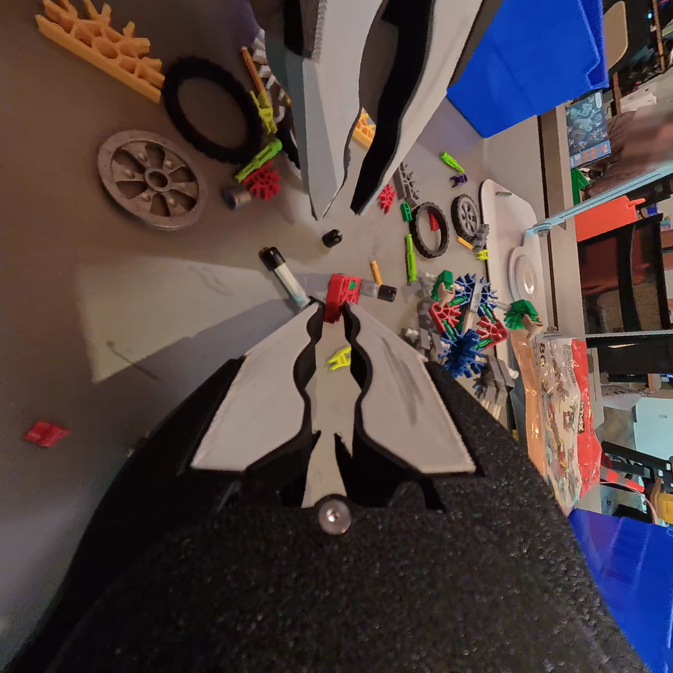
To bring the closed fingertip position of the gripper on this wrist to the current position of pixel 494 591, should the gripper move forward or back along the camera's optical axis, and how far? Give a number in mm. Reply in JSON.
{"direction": "back", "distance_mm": 110}

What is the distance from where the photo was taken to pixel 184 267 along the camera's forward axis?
127 millimetres

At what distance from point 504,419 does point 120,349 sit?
34.1 centimetres

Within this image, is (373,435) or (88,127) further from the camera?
(88,127)

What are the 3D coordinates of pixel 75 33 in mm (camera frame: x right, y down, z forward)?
(-98, -114, 106)

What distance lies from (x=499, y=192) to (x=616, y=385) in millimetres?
4057

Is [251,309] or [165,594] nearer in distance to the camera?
[165,594]

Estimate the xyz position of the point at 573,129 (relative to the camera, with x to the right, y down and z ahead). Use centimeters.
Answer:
(128.6, -112.1, 152.9)

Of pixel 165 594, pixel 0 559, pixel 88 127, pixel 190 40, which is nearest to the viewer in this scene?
pixel 165 594

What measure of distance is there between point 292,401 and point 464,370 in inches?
6.17

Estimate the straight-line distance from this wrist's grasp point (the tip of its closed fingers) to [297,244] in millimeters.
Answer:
47

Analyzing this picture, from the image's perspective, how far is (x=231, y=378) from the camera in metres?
0.088

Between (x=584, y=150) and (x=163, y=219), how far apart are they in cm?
218.6

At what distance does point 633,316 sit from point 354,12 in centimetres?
133.9

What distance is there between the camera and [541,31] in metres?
0.215

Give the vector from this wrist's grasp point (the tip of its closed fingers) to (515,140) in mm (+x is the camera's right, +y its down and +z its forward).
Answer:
(245, -255, 235)

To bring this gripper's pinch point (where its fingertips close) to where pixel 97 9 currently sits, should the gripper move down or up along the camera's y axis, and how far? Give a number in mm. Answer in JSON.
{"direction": "up", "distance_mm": 117}

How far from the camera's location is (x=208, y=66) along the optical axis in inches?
5.33

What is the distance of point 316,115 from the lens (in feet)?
0.334

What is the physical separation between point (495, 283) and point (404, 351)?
0.867ft

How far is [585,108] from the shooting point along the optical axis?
1488 mm

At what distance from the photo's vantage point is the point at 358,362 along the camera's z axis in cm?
10.5

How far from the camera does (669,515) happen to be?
2.713m

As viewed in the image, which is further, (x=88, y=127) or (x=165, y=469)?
(x=88, y=127)

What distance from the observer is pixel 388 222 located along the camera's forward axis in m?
0.215

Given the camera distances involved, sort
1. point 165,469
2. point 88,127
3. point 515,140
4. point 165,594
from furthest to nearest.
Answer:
1. point 515,140
2. point 88,127
3. point 165,469
4. point 165,594

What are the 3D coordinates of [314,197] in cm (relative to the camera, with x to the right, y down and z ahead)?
(-1.0, -6.5, 13.2)
